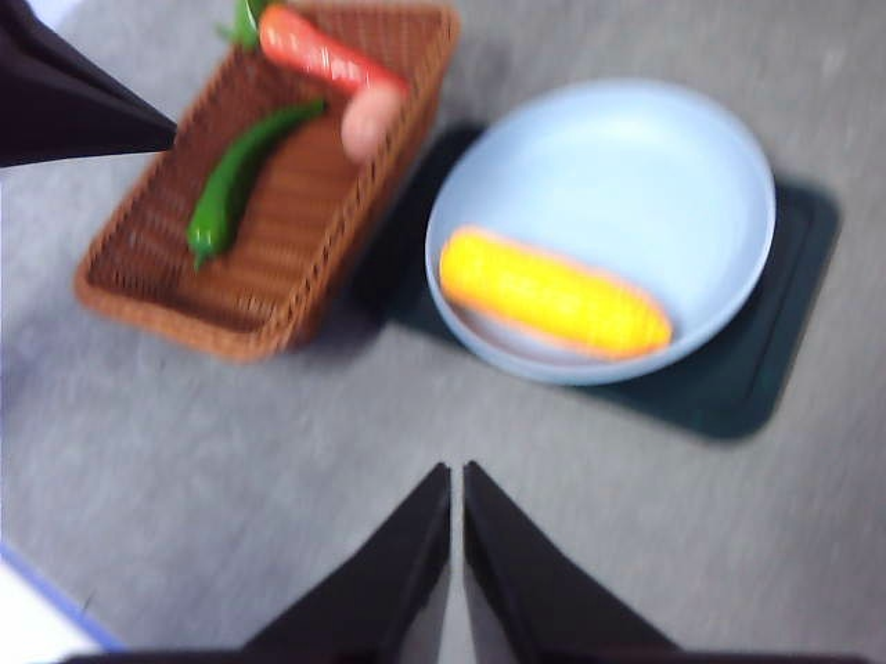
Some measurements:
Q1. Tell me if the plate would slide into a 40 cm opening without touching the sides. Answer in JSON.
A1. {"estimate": true}

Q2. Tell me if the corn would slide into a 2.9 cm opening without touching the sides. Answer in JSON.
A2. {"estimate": false}

